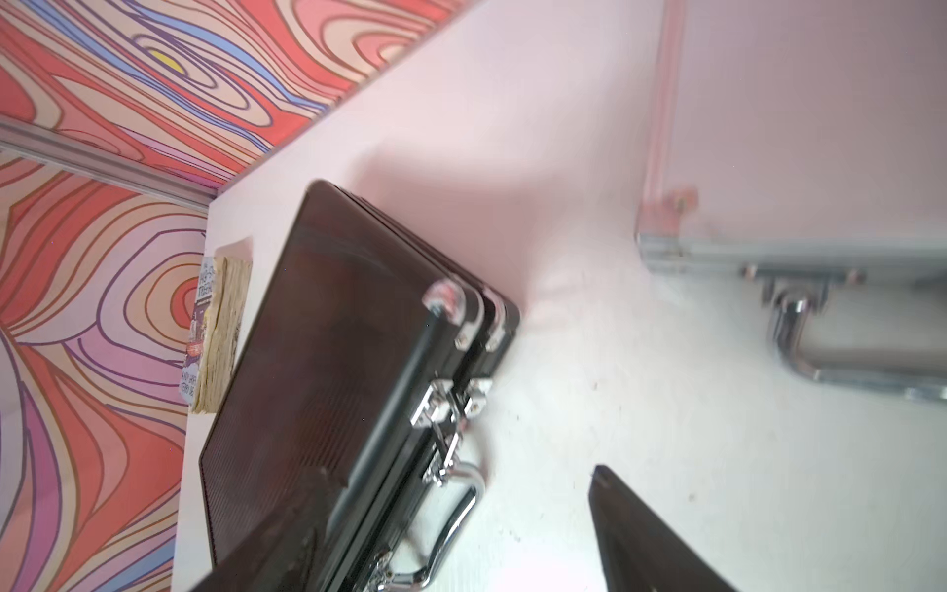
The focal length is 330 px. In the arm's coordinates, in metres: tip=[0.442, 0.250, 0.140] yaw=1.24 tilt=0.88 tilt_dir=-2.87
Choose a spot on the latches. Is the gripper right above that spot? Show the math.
Latches: at (436, 409)
Going straight down, the gripper lands at: (583, 430)
Gap right in the picture ≈ -0.061 m
Gap up in the picture ≈ 0.013 m
Picture right, in the arm's axes = (cos(yaw), sin(yaw)) = (cos(1.24), sin(1.24)) = (0.325, 0.946)
Picture up, in the arm's axes = (-sin(yaw), cos(yaw)) = (-0.946, 0.325)
Move = gap right · picture right + gap up · picture up = -0.061 · (0.325, 0.946) + 0.013 · (-0.946, 0.325) = (-0.032, -0.053) m
New position = tip + move = (0.442, 0.250) + (-0.032, -0.053) = (0.410, 0.197) m
Distance to move = √((-0.032)² + (-0.053)²) = 0.062 m
Lined up (within 0.02 m)? 0.062 ≥ 0.02, so no
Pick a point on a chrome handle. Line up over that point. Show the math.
Chrome handle: at (454, 522)
Going straight down, the gripper lands at: (583, 430)
Gap right in the picture ≈ -0.096 m
Gap up in the picture ≈ -0.066 m
Picture right, in the arm's axes = (cos(yaw), sin(yaw)) = (cos(1.24), sin(1.24)) = (0.325, 0.946)
Picture up, in the arm's axes = (-sin(yaw), cos(yaw)) = (-0.946, 0.325)
Move = gap right · picture right + gap up · picture up = -0.096 · (0.325, 0.946) + (-0.066) · (-0.946, 0.325) = (0.031, -0.112) m
New position = tip + move = (0.442, 0.250) + (0.031, -0.112) = (0.473, 0.138) m
Distance to move = √(0.031² + (-0.112)²) = 0.116 m
Already lined up (within 0.02 m)? 0.116 ≥ 0.02, so no
